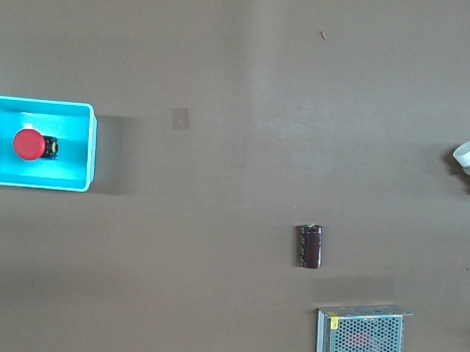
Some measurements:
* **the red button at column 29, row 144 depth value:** 19in
